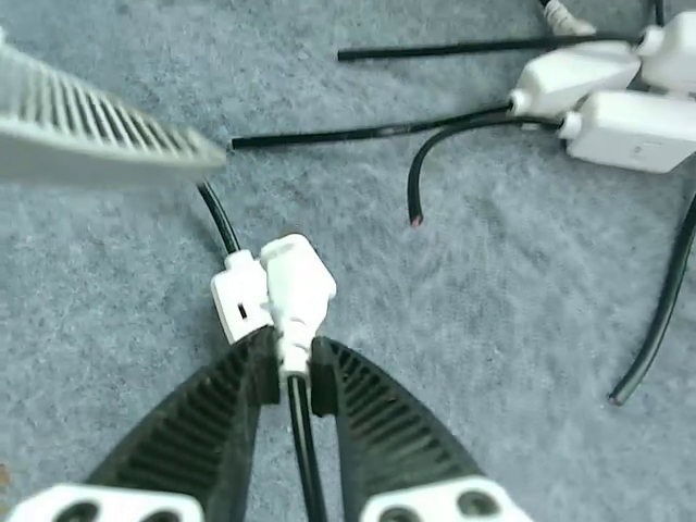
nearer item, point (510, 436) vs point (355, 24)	Point (510, 436).
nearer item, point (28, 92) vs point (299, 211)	Point (28, 92).
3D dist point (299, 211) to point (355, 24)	122 millimetres.
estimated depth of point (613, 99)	214 millimetres.
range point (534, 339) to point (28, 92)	205 millimetres.
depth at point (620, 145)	223 millimetres.
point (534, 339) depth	220 millimetres.
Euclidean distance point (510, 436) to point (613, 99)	151 millimetres.
